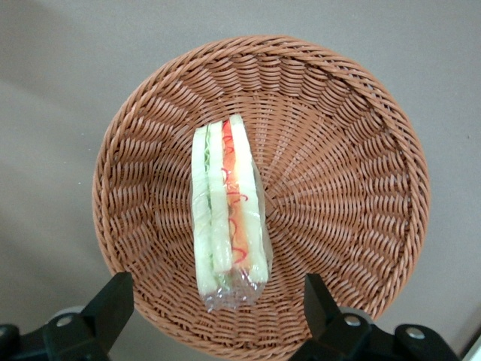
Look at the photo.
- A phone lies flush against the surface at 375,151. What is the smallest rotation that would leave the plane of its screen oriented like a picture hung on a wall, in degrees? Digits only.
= 25
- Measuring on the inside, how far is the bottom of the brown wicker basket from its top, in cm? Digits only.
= 5
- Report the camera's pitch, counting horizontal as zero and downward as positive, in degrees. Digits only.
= 80
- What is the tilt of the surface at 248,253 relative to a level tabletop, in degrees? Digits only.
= 35
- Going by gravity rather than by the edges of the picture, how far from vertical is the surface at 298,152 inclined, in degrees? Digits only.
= 85
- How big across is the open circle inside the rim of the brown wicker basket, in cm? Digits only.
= 27
